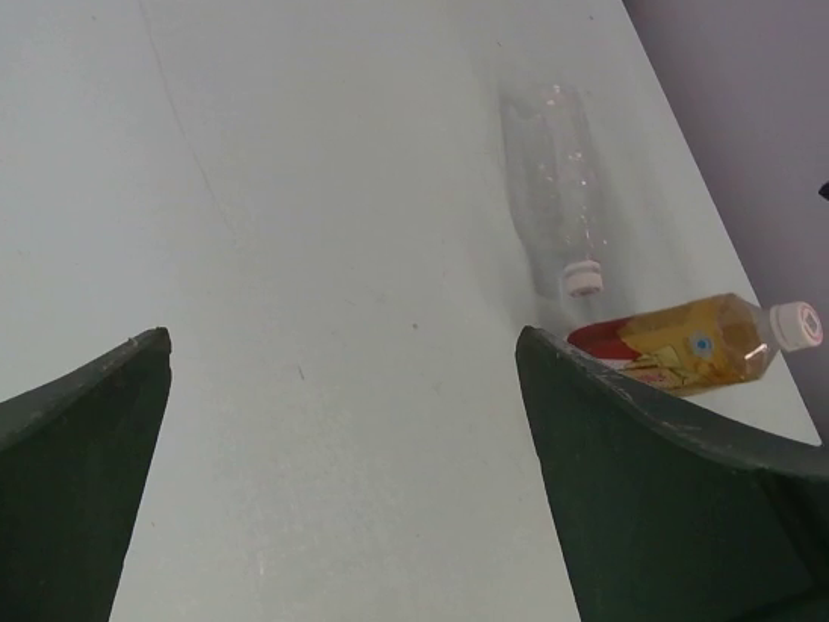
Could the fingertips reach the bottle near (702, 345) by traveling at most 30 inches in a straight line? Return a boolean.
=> true
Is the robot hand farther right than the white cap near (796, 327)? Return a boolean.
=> false
